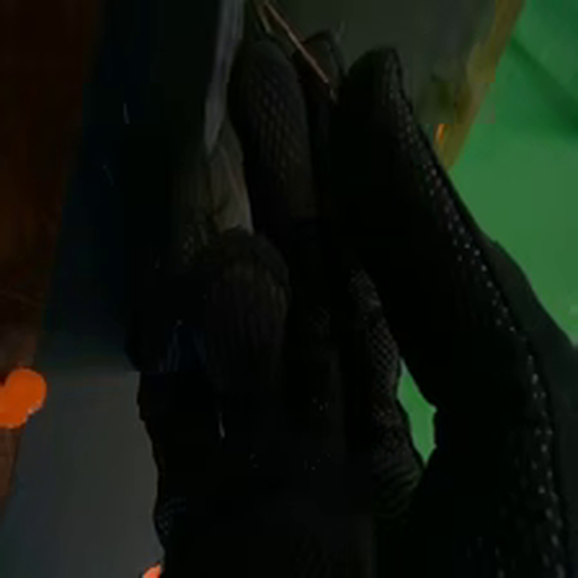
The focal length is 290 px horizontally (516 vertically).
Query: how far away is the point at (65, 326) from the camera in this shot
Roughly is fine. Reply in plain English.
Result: Seen from the camera, the point at (65, 326) lies at a depth of 9 centimetres.
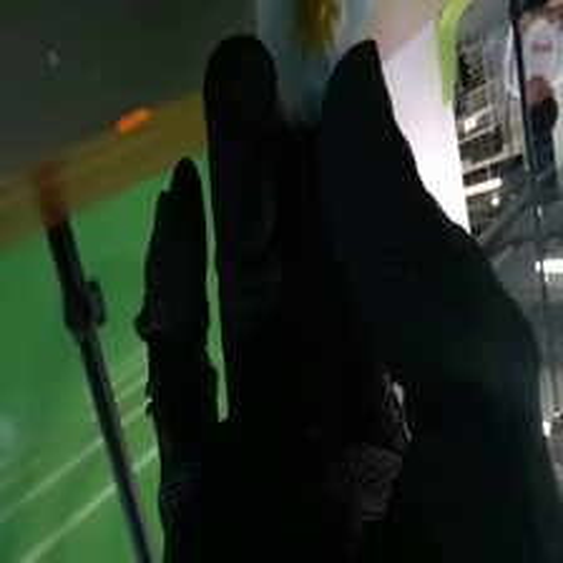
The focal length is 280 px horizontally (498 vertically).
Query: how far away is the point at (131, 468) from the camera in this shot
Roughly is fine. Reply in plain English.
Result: Seen from the camera, the point at (131, 468) lies at a depth of 33 centimetres.
